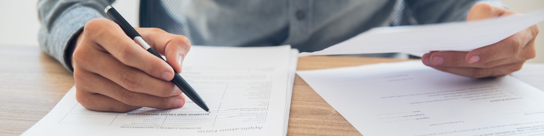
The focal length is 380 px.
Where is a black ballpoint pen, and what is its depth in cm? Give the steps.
Position in the image: (153, 51)
Endpoints: (107, 7), (208, 112)
Apparent span = √((208 − 107)² + (112 − 7)²) = 146 px
True span ≈ 13.3 cm
Distance from the camera = focal length × true span / apparent span = 380 × 13.3 / 146 = 34.6 cm
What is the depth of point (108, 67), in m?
0.33
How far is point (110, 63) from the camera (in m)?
0.33
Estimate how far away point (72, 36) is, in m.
0.47
